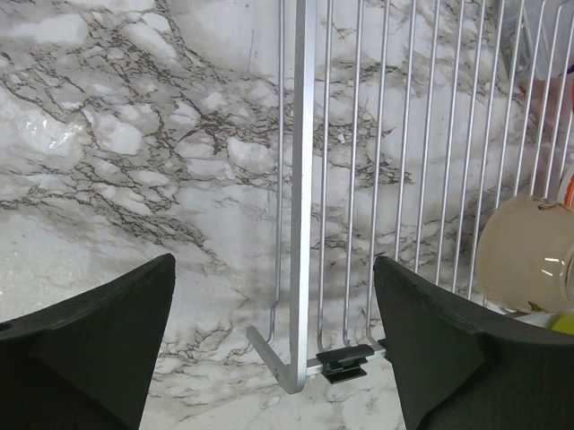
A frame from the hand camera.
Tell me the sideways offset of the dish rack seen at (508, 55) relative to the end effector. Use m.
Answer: right 0.236 m
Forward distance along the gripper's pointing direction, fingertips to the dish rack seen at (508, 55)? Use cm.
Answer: ~28.2 cm
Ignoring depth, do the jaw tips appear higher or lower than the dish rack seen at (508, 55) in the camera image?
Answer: lower
